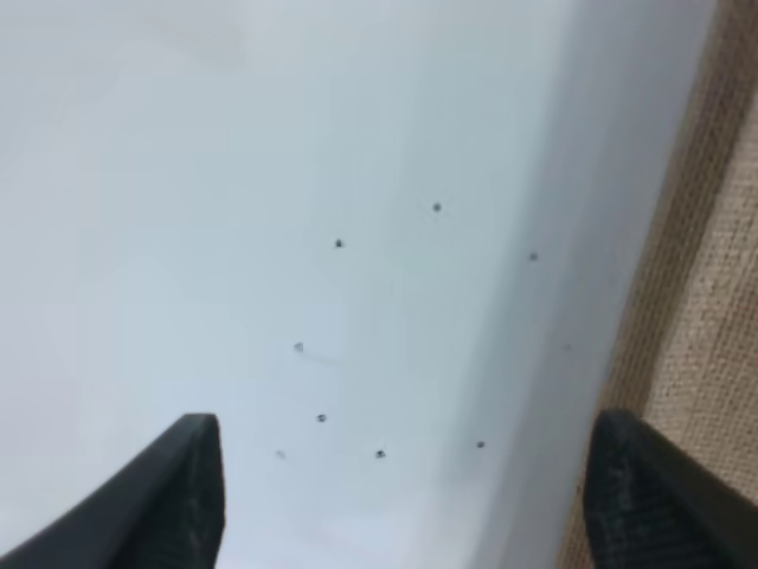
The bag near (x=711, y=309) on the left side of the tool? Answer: No.
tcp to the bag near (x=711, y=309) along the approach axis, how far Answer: 70 mm.
